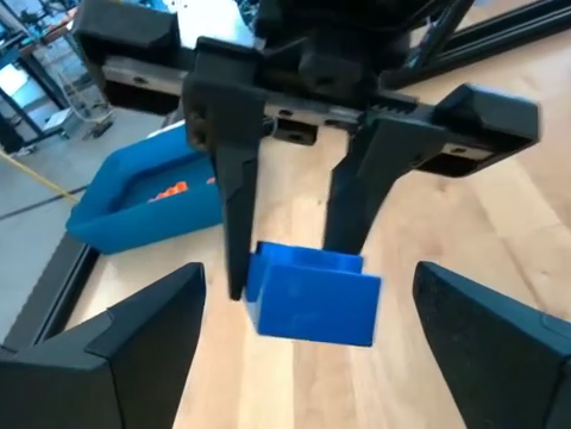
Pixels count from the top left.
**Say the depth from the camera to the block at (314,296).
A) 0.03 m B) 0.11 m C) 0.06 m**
B

